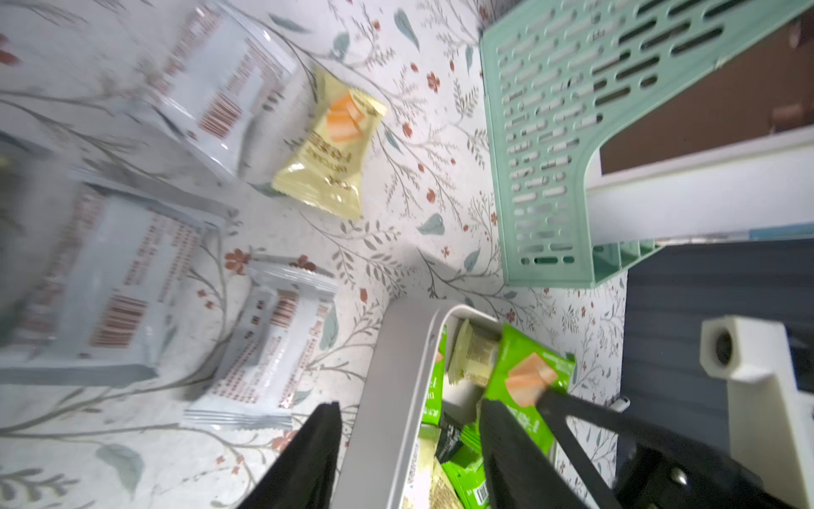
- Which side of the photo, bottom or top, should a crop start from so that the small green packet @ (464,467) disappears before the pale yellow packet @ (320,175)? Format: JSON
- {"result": "bottom"}
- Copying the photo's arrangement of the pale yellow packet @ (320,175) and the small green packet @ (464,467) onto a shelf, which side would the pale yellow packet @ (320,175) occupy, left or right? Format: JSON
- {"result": "left"}
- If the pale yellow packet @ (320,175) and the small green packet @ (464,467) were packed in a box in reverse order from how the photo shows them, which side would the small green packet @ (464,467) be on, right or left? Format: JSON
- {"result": "left"}
